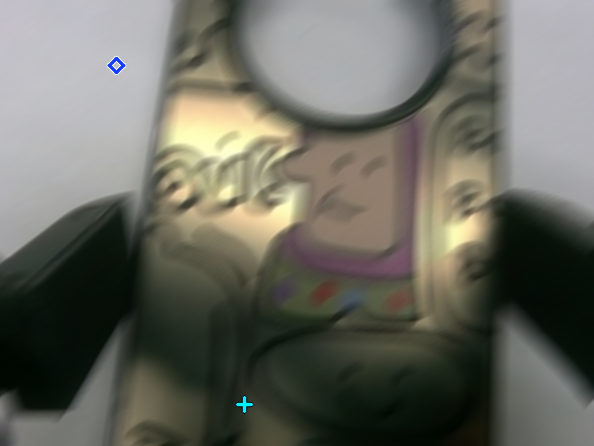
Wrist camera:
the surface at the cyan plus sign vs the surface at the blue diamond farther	surface at the blue diamond
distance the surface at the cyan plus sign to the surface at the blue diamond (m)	0.088
